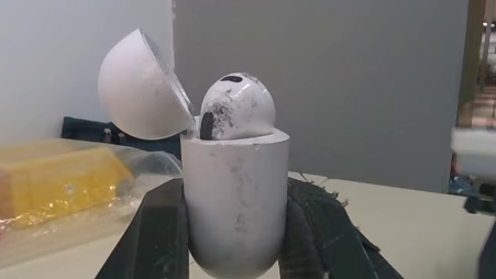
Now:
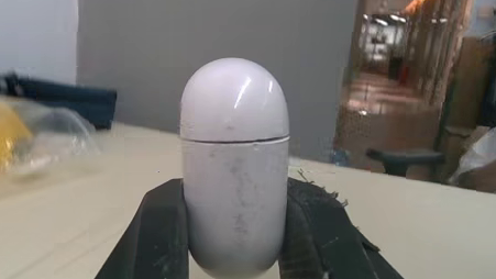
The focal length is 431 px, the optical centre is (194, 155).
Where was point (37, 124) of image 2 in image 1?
[137, 167]
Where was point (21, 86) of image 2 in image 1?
[123, 133]
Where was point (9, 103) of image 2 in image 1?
[112, 150]
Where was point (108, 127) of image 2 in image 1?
hidden
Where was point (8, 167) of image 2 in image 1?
[111, 208]
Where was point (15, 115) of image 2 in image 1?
[118, 160]
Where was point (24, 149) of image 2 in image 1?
[125, 191]
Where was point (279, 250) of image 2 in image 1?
on the gripper
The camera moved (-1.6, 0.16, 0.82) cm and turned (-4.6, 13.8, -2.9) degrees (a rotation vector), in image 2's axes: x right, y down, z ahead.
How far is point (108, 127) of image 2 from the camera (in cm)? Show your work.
Match in image 1: hidden, so can't triangulate
Estimated depth ≈ 76.1 cm
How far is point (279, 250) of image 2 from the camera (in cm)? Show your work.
Match in image 1: it moves with the camera, so can't triangulate
Estimated depth ≈ 8.2 cm
